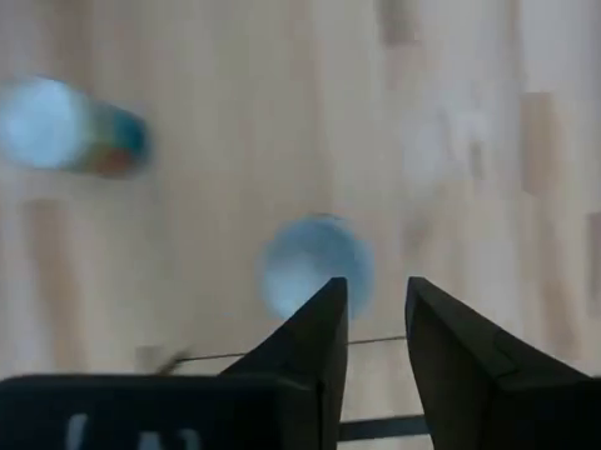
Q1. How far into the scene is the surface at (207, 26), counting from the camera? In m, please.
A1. about 0.376m

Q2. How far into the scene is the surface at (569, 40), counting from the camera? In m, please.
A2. about 0.343m

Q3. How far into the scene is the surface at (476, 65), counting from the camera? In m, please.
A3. about 0.354m

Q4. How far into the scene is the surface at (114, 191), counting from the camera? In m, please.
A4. about 0.398m

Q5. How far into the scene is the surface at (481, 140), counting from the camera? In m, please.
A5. about 0.359m

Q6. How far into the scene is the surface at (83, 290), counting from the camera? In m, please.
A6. about 0.409m

